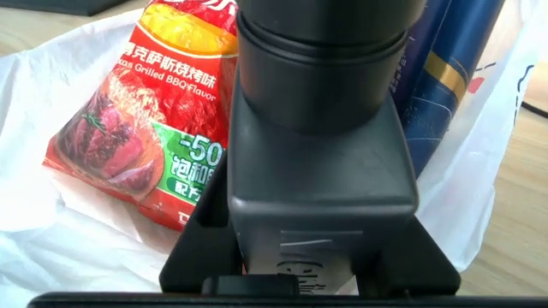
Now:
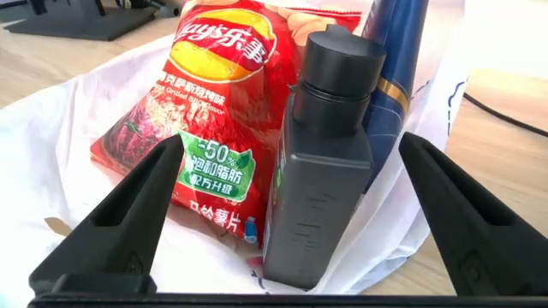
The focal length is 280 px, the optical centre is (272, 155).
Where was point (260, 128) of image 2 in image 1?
hidden
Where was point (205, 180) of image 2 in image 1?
[192, 191]
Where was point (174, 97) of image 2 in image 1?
[146, 78]
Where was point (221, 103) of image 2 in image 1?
[211, 84]
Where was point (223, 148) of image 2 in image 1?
[216, 147]
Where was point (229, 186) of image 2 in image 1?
hidden
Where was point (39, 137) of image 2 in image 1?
out of view
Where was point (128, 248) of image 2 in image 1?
on the gripper
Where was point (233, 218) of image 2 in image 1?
hidden
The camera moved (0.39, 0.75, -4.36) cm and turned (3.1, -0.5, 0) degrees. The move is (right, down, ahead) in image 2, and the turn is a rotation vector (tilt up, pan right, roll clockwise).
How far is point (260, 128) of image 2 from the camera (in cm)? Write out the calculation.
Same point in image 1: hidden, so can't triangulate
Depth ≈ 19.7 cm
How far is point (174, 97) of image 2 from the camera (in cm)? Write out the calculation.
Same point in image 1: (146, 78)
Lens distortion: small
With the camera's turn undone = (146, 78) rotated by (-3.1, 0.5, 0) degrees = (151, 94)
Parallax in x = 151 - 174 = -23 px
Pixels from centre = 151 - 272 = -121 px
Depth = (focal length * move right - pixels from centre * move ahead) / parallax = (280 * 0.39 - (-121) * (-4.36)) / (-23) = (109.2 - 527.56) / (-23) = -418.36 / (-23) = 18.2 cm
